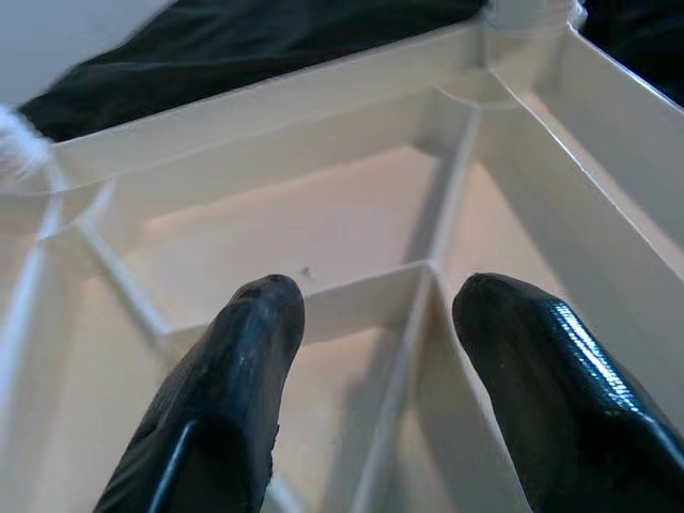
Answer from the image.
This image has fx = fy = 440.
Quick check: how far is pixel x=406, y=279 from pixel x=508, y=125 in cm?

9.0 cm

farther from camera: pixel x=664, y=234 or pixel x=276, y=338?

Pixel x=664, y=234

what depth is pixel x=635, y=404 at
In cm, please.

5.6 cm

hey which is further back, pixel x=546, y=94 or pixel x=398, y=392

Pixel x=546, y=94

Depth check: which is nearer the camera, pixel x=406, y=279 or pixel x=508, y=125?

Pixel x=406, y=279

Between pixel x=635, y=404 and pixel x=276, y=338, what's the distance in cm?

5.5 cm

How far does pixel x=664, y=234 sit from pixel x=546, y=94 in cm?

9.0 cm

